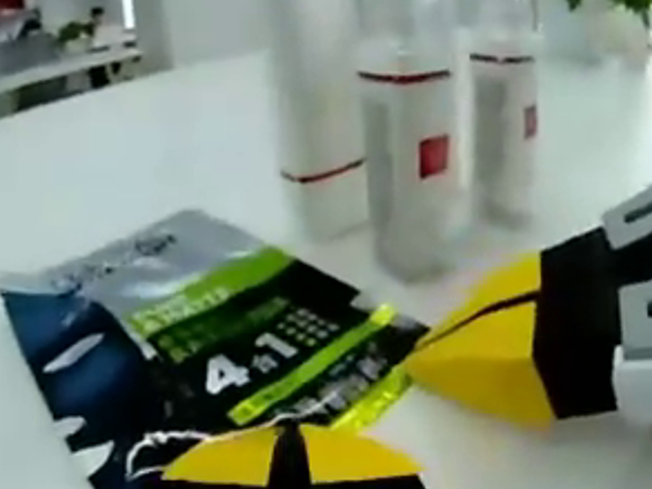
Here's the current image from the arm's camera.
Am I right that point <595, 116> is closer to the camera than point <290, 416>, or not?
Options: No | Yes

No

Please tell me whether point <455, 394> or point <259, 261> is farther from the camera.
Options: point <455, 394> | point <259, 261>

point <259, 261>

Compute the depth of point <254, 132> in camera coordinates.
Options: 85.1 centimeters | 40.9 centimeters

40.9 centimeters

